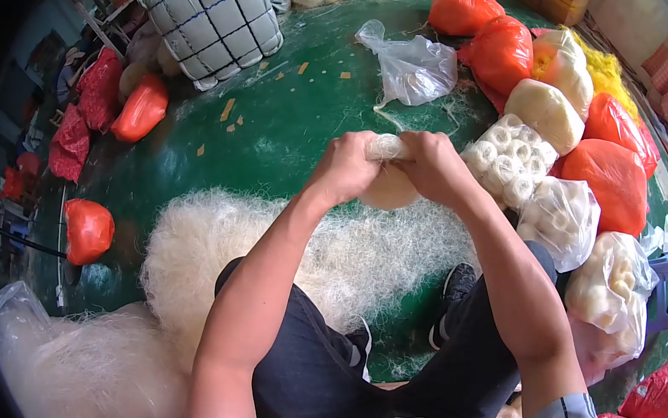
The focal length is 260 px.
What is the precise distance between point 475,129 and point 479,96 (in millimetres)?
198

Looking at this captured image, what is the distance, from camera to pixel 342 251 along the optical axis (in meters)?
0.82

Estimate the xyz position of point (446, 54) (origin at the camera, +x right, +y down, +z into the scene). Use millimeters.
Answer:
(487, -720, 952)

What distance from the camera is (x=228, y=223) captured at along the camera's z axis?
75.1 cm

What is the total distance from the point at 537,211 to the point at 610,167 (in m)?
0.40

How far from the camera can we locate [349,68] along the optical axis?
112.0cm

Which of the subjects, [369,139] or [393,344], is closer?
[369,139]

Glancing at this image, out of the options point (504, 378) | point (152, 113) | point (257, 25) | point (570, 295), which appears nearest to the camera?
point (504, 378)

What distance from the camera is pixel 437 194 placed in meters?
0.30

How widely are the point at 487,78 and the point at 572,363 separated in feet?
3.71

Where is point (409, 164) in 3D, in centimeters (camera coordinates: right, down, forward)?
(9.7, -5.8, 32.3)

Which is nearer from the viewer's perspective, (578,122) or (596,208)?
(596,208)

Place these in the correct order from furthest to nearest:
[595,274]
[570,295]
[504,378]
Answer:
[570,295] → [595,274] → [504,378]

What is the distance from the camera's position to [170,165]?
1124 mm

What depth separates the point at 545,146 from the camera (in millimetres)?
668

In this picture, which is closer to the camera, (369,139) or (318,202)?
(318,202)

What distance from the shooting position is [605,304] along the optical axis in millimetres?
414

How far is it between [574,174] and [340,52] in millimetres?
1224

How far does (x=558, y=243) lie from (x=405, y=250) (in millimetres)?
518

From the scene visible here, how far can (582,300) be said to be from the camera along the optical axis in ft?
1.63

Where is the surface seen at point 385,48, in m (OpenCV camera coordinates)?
(0.219, -0.773, 1.054)

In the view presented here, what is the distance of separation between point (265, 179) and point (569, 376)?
105.0 cm

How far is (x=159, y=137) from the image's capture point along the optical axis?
1246 mm
